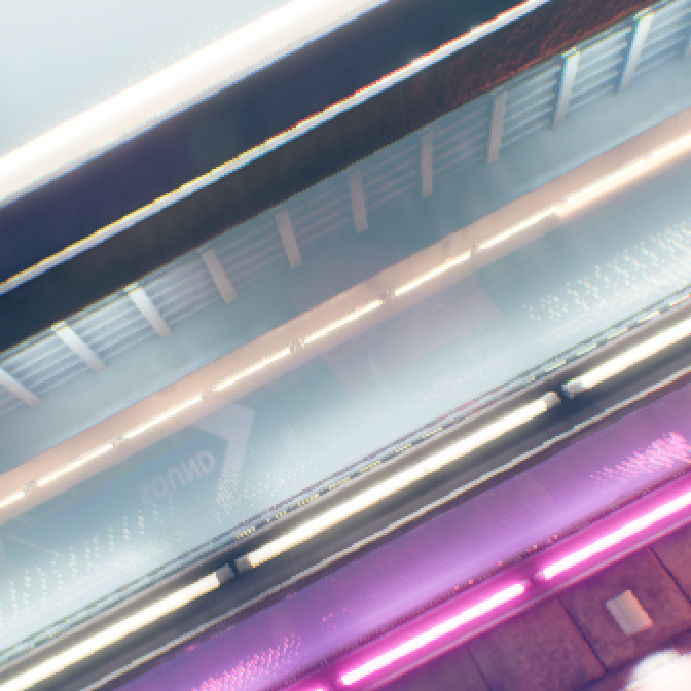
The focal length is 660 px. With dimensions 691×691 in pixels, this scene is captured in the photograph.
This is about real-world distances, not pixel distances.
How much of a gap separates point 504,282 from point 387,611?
28120 millimetres

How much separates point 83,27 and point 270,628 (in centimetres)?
891

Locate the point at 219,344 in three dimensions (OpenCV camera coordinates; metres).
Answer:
(-2.99, 0.06, 15.34)

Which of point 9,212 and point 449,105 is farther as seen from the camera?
point 449,105

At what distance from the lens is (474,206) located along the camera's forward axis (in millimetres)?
16326

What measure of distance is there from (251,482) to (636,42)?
22195 millimetres

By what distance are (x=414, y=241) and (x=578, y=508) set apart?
920 cm

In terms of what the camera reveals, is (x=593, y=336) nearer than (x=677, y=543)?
No

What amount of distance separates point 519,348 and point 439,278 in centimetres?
1698

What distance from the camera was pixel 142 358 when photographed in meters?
15.4

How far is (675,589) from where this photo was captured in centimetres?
742

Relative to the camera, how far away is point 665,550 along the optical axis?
301 inches

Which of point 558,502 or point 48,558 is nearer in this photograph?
point 558,502

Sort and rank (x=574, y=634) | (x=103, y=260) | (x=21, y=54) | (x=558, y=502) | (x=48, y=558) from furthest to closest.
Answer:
1. (x=48, y=558)
2. (x=21, y=54)
3. (x=558, y=502)
4. (x=574, y=634)
5. (x=103, y=260)

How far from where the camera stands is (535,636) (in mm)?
7299

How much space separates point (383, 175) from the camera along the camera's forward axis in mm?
15650

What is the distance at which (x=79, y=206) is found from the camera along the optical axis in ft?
6.37

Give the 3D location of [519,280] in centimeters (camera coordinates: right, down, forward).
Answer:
(856, -293, 3471)

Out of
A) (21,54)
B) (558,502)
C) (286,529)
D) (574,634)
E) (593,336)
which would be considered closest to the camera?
(286,529)

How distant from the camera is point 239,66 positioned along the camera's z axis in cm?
176

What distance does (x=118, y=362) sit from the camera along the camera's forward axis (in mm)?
15435

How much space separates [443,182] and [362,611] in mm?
11698

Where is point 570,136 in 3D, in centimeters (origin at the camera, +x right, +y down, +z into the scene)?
(522, -473, 1696)
